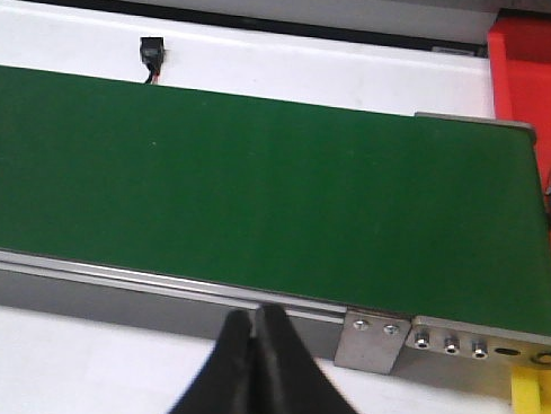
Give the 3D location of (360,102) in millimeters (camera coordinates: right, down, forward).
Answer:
(73, -91, 486)

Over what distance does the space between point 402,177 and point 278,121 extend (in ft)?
0.291

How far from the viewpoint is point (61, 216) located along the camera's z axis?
1.036 feet

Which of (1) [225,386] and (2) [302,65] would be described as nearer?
(1) [225,386]

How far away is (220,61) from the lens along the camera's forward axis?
514 millimetres

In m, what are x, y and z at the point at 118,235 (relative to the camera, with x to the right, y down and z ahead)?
(-0.088, 0.016, 0.309)

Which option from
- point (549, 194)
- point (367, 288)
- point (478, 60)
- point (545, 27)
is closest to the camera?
point (367, 288)

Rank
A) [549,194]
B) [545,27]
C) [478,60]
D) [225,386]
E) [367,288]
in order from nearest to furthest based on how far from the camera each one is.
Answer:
[225,386] → [367,288] → [549,194] → [545,27] → [478,60]

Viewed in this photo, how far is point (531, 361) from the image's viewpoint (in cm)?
29.1

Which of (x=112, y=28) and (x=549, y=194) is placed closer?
(x=549, y=194)

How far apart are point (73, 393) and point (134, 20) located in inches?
14.57

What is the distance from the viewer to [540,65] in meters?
0.517

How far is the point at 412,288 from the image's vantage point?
295 mm

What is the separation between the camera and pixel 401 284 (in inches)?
11.67

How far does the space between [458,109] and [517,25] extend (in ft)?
0.307

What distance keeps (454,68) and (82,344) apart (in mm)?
394

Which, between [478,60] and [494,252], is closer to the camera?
[494,252]

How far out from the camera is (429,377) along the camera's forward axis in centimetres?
33.8

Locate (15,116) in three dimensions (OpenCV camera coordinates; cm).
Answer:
(-17.3, -6.0, 36.4)

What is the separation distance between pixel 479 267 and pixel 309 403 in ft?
0.820

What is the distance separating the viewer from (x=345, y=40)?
0.543 m

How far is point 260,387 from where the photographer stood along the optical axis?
8.9 cm

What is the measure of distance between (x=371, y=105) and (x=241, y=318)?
40.3cm
